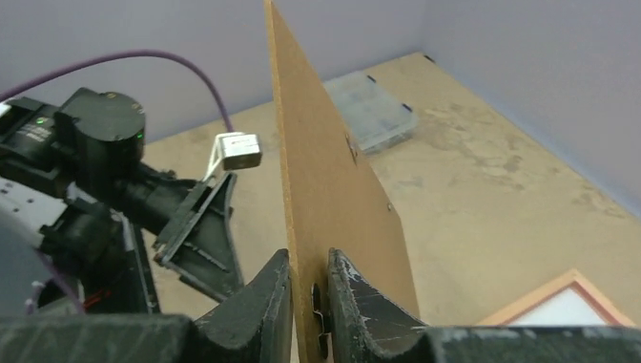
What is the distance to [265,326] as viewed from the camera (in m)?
0.078

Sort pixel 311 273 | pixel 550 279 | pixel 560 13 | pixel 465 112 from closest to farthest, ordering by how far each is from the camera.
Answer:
pixel 311 273 < pixel 550 279 < pixel 560 13 < pixel 465 112

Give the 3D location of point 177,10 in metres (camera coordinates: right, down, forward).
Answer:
(-0.246, -0.292, 0.709)

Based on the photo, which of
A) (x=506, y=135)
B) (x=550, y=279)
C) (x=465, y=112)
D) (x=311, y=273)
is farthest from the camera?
(x=465, y=112)

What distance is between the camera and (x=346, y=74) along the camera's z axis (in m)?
0.870

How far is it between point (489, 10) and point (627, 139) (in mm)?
328

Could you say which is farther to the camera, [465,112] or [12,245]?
[465,112]

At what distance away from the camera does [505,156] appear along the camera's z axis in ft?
2.418

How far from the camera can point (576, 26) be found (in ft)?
2.043

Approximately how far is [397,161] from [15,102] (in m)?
0.560

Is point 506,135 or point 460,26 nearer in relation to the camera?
point 506,135

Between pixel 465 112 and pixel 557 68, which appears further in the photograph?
pixel 465 112

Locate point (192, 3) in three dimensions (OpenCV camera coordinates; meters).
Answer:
(-0.221, -0.306, 0.710)

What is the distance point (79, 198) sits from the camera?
54.5 cm

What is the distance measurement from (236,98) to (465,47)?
48.8cm

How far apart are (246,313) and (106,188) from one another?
359 millimetres

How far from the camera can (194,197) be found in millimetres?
383

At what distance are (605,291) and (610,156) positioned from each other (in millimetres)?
220

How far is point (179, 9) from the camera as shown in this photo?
0.707 metres

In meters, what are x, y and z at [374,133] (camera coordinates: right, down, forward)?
(0.097, -0.087, 0.754)

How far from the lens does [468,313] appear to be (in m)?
0.551

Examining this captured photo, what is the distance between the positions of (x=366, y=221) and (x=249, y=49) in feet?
2.150

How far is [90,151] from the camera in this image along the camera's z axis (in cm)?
34.8
